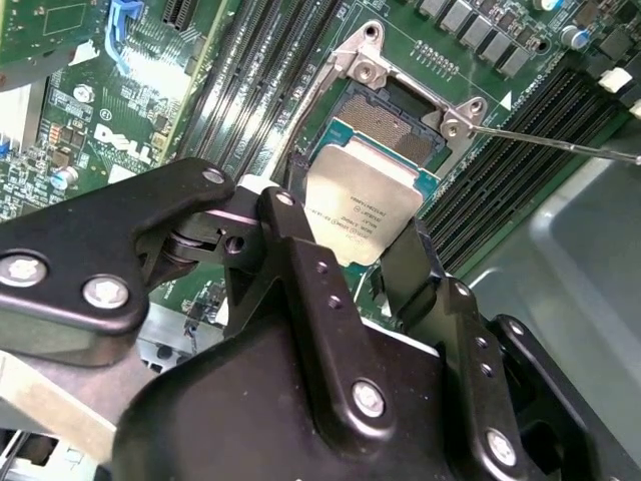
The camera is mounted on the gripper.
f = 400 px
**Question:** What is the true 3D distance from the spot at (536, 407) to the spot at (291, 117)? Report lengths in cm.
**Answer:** Approx. 13.9 cm.

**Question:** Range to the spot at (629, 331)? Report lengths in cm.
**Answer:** Approx. 14.3 cm.

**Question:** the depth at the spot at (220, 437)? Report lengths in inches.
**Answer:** Approx. 2.1 in.

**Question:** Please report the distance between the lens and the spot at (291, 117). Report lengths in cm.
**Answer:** Approx. 17.4 cm.

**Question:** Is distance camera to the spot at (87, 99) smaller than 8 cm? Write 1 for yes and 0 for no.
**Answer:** 0

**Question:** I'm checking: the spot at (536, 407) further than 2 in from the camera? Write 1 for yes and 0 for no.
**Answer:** 1

